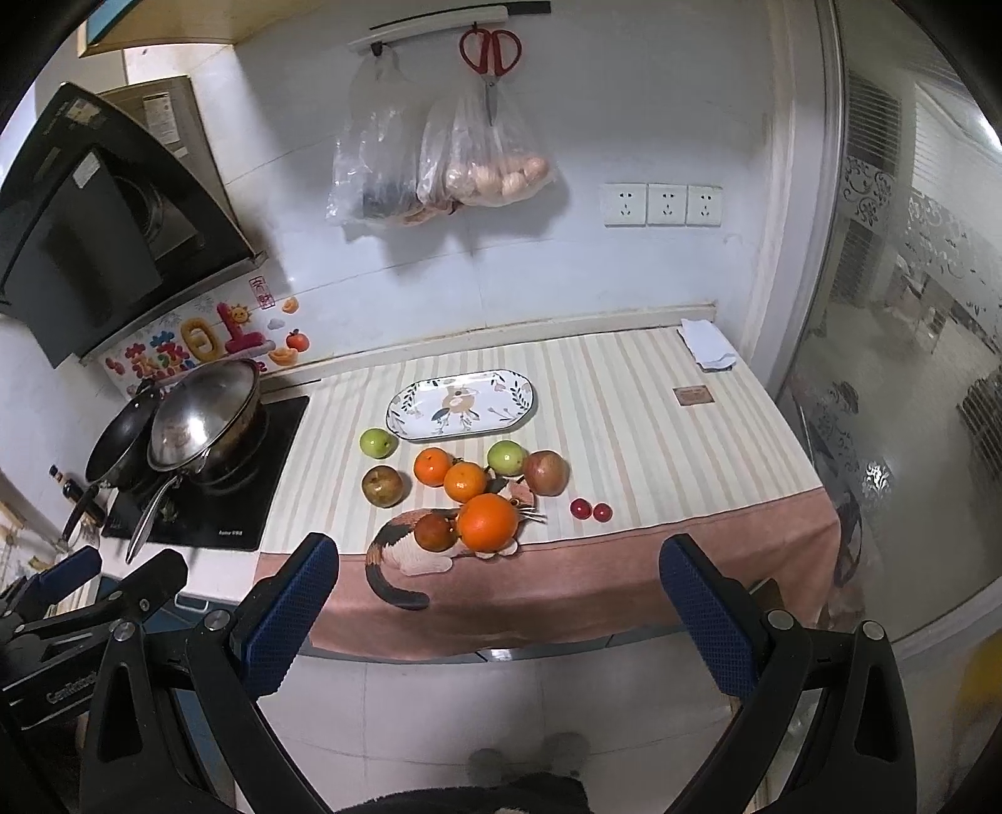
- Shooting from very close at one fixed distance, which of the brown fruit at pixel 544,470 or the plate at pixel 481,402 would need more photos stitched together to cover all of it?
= the plate
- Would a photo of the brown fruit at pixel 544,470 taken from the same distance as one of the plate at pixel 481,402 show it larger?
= no
